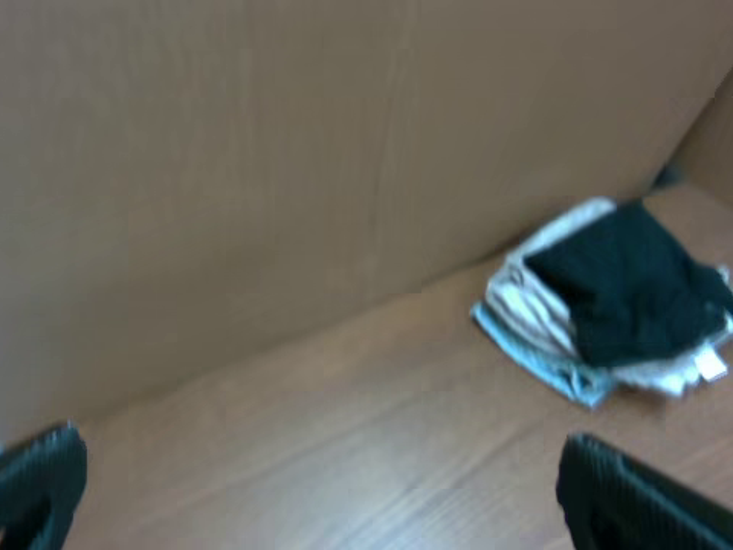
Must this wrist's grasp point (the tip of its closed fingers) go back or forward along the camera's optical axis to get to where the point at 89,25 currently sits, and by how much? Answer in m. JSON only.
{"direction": "forward", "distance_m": 0.211}

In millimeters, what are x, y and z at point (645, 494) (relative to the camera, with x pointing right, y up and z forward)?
(40, -32, 74)

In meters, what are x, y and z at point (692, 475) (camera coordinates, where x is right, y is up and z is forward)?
(0.374, -0.232, 0.598)

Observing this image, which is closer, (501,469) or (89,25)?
(89,25)

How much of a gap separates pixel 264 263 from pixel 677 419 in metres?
0.546

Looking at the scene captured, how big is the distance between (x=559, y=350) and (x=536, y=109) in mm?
304

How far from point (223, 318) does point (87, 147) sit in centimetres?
28.2

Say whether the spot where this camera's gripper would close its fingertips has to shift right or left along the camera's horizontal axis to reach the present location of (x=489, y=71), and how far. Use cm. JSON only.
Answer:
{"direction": "right", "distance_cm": 13.8}

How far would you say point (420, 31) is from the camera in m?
0.449

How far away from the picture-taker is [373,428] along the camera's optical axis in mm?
621

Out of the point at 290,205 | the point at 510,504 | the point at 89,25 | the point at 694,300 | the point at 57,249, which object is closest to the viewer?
the point at 89,25

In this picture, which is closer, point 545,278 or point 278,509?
point 278,509

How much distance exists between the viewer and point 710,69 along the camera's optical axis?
2.583 feet

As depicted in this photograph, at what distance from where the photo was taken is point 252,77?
393mm

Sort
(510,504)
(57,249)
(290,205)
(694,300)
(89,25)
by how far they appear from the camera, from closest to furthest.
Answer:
1. (89,25)
2. (57,249)
3. (290,205)
4. (510,504)
5. (694,300)

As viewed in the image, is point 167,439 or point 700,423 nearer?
point 167,439

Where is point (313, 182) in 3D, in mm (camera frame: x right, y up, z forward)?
(-56, 96, 515)

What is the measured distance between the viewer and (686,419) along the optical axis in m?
0.647

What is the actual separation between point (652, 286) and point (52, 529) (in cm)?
70.6

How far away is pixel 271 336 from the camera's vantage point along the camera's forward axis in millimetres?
679

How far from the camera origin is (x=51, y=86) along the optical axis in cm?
31.8

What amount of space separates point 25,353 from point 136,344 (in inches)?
4.41

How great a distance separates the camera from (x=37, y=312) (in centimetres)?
44.7

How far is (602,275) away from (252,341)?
0.462 m

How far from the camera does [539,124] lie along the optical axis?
0.653m

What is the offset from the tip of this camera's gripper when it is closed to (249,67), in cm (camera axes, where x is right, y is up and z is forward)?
(-8.4, 19.8, 29.1)

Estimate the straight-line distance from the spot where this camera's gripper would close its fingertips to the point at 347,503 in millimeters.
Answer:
512
